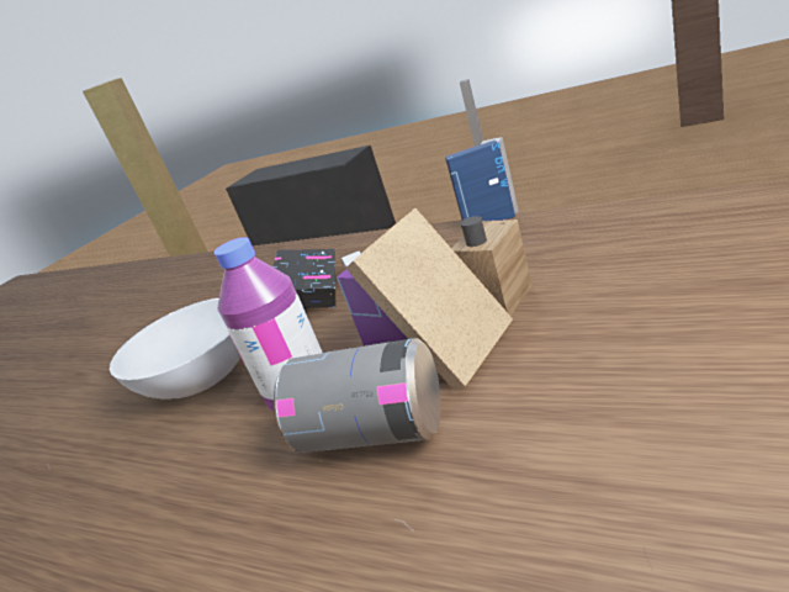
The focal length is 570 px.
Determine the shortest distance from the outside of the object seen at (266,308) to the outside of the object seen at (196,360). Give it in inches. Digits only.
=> 1.4
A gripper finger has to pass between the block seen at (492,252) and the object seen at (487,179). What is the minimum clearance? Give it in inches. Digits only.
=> 6.2
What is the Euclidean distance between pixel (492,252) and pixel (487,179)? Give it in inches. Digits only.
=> 9.4
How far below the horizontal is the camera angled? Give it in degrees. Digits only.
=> 26
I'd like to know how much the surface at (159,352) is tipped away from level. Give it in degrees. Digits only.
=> 57
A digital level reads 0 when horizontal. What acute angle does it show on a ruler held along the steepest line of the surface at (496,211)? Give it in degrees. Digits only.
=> 90
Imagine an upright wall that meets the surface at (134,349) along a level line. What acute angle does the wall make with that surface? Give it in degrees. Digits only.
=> 15
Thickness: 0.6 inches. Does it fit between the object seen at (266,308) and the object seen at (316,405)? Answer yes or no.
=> Yes.
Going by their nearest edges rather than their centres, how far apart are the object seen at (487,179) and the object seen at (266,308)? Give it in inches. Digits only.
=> 11.4
